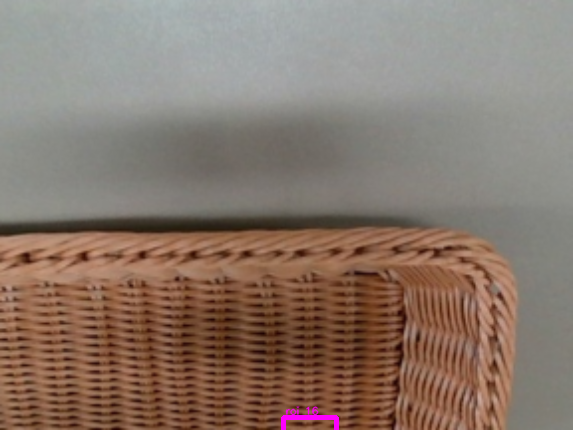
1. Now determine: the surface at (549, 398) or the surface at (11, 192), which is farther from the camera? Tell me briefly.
The surface at (549, 398), by depth.
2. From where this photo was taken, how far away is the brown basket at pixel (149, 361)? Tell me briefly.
I'd say 30.4cm.
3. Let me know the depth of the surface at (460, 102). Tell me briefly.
It's 29.1cm away.
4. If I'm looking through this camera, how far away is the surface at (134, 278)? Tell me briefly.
Around 29.0cm.
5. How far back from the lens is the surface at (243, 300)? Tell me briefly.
Somewhere near 29.9cm.
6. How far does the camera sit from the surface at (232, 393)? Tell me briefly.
It's about 31.3cm away.
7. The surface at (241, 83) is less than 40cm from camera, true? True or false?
true
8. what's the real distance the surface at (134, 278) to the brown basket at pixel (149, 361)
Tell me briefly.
Somewhere around 4.8cm.
